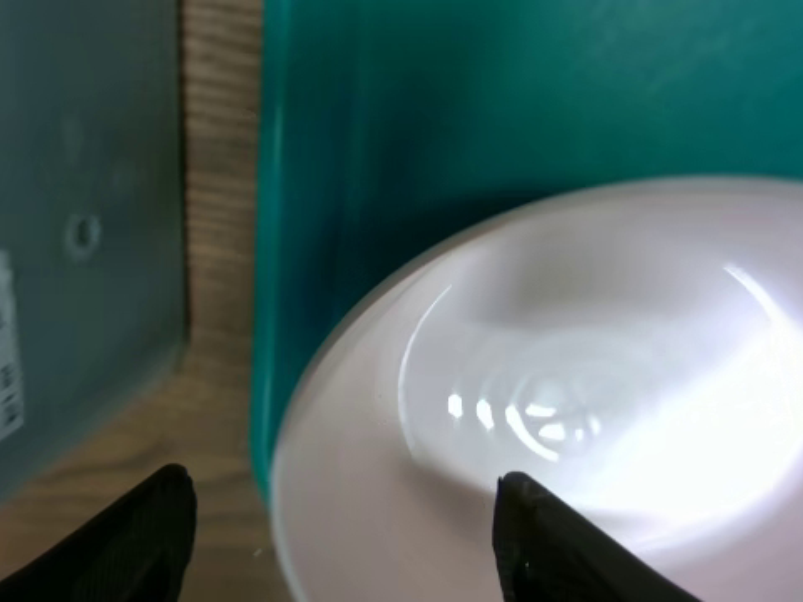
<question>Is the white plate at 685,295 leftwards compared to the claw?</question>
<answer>No.</answer>
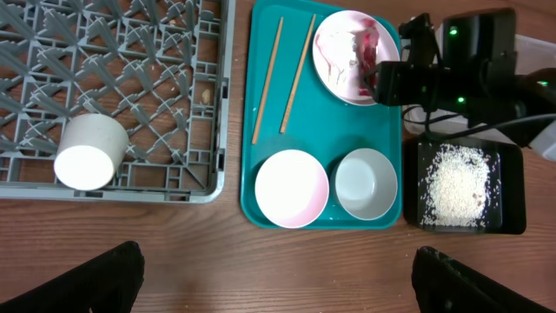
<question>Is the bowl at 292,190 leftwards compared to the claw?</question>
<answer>No.</answer>
